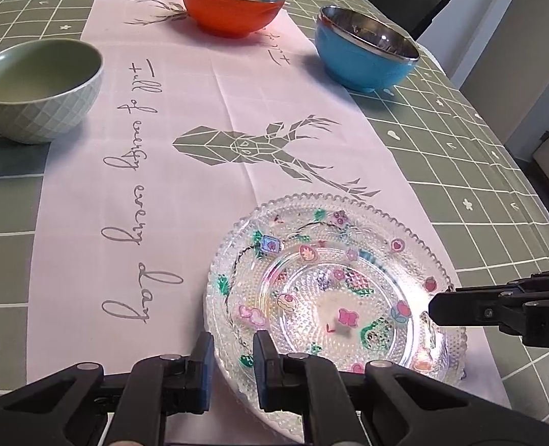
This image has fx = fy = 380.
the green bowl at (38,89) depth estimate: 247 millimeters
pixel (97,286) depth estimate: 184 millimeters
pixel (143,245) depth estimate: 210 millimeters
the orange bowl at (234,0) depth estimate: 358 millimeters
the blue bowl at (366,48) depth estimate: 358 millimeters
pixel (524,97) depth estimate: 2090 millimeters
